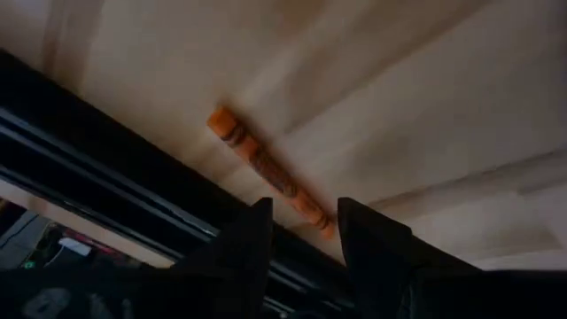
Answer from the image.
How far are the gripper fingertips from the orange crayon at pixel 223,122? From the end effector fingertips to the orange crayon at pixel 223,122 it is 47 millimeters.
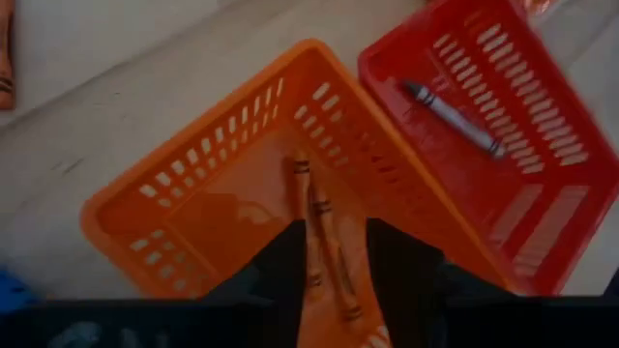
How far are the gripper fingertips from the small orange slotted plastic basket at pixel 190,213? From the end effector fingertips to the small orange slotted plastic basket at pixel 190,213 it is 90 millimeters.
